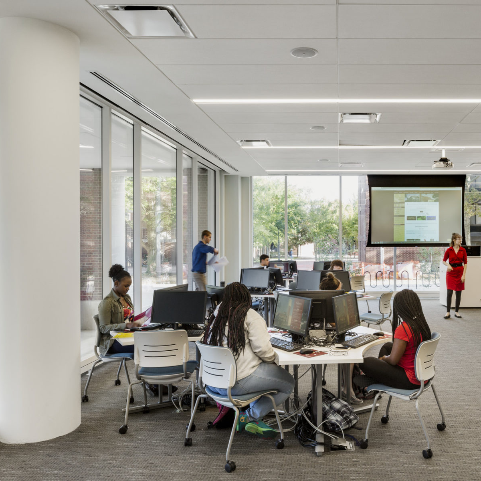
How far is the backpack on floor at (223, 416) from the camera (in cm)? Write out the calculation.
Edges: (208, 422), (233, 422)
Actual size ≈ 21.0 cm
Apparent size = 233 − 208 = 25 px
Focal length ≈ 450 px
Depth = focal length × actual size / apparent size = 450 × 21.0 / 25 = 378.0 cm
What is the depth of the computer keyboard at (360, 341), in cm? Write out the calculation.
Edges: (342, 344), (379, 337)
Actual size ≈ 34.1 cm
Apparent size = √((379 − 342)² + (344 − 337)²) = 38 px
Depth = focal length × actual size / apparent size = 450 × 34.1 / 38 = 403.8 cm
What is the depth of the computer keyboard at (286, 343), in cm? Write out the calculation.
Edges: (269, 340), (301, 348)
Actual size ≈ 27.7 cm
Apparent size = √((301 − 269)² + (348 − 340)²) = 33 px
Depth = focal length × actual size / apparent size = 450 × 27.7 / 33 = 377.7 cm
